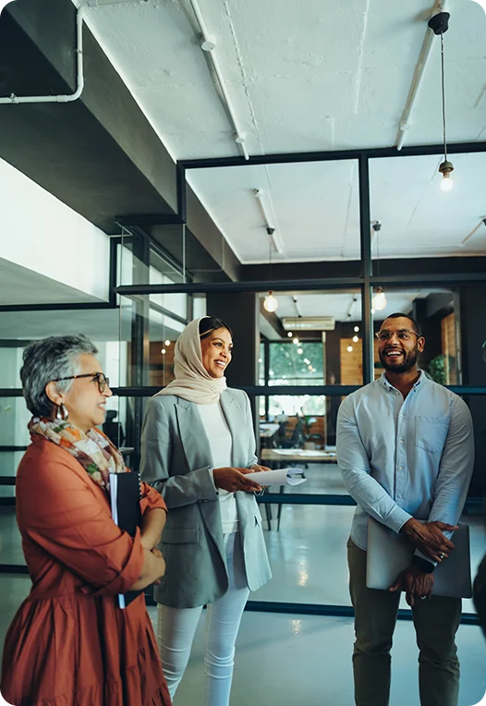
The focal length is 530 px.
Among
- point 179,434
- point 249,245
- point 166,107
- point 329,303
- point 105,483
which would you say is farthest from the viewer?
point 329,303

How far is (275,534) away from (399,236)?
10.9 ft

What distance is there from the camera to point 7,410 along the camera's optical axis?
16.4ft

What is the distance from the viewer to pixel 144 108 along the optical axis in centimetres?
304

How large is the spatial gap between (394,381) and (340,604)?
194cm

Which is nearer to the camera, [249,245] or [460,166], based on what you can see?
[460,166]

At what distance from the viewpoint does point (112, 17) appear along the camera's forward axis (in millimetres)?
2299

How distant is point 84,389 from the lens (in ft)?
4.34

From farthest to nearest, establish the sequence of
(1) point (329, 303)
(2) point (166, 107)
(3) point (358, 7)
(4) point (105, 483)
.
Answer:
(1) point (329, 303)
(2) point (166, 107)
(3) point (358, 7)
(4) point (105, 483)

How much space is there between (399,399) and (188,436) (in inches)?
31.7

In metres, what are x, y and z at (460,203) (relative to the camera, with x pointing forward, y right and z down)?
(4.73, 1.96, -1.34)

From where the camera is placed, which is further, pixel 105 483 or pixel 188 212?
pixel 188 212

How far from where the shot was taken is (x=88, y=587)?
1188 mm

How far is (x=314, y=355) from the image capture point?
8922 mm

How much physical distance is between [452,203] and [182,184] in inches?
98.7

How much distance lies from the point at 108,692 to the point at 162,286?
8.80ft

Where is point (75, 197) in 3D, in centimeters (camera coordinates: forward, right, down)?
(344, -110, -102)

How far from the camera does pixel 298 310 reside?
27.2ft

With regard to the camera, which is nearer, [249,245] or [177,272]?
[177,272]

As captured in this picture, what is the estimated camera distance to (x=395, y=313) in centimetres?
208

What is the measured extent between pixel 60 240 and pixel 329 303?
477 centimetres

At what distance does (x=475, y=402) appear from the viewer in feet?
20.1

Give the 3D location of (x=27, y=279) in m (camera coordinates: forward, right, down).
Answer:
(3.47, -1.42, -0.49)
